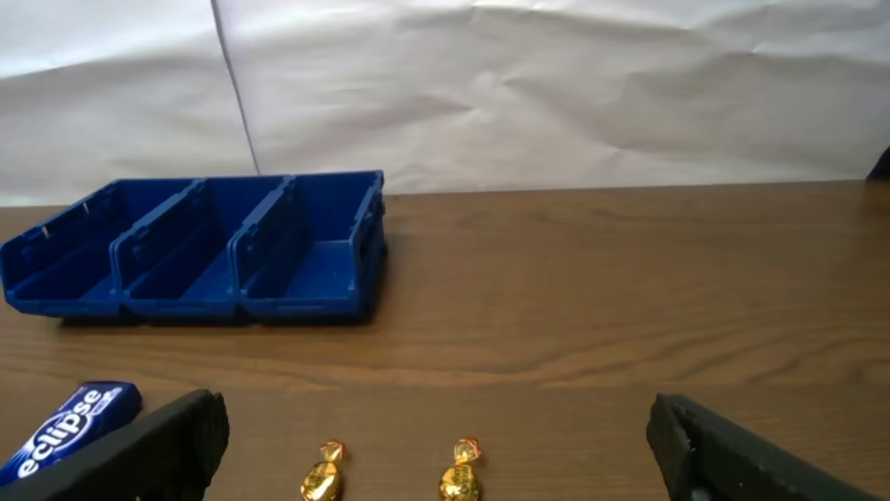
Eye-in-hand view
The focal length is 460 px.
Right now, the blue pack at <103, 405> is 29.9 centimeters from the gripper tips.
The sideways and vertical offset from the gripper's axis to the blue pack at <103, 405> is 22.2 centimeters to the left and 15.0 centimeters down.
